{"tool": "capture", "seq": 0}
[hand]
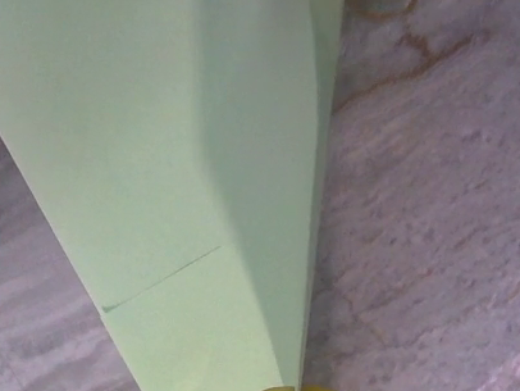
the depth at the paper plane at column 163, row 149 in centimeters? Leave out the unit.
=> 12.0
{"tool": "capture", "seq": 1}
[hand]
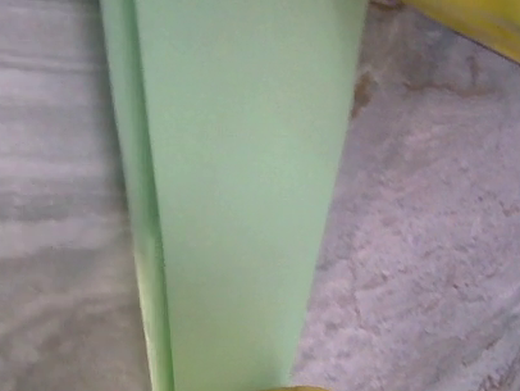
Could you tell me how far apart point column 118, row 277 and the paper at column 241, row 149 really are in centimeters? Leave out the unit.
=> 2.8
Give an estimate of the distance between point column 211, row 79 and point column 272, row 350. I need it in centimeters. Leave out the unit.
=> 5.1
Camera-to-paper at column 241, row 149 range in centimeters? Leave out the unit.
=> 8.3
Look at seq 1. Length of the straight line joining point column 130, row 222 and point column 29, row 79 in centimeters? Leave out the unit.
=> 2.3
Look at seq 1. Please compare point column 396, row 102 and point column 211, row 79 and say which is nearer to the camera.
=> point column 211, row 79
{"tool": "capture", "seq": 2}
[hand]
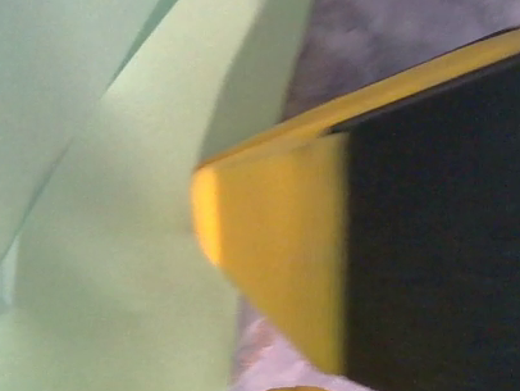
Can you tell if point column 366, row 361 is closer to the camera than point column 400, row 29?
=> yep
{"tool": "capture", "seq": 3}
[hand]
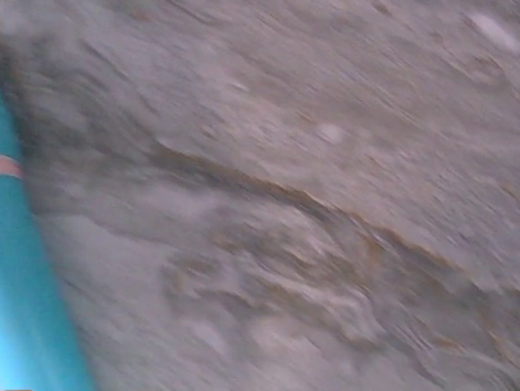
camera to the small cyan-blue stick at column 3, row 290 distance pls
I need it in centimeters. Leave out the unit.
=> 19.6
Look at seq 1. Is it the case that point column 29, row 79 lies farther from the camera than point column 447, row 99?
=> nope
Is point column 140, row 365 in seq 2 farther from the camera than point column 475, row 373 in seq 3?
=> nope
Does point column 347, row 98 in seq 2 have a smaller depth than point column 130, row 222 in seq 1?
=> nope
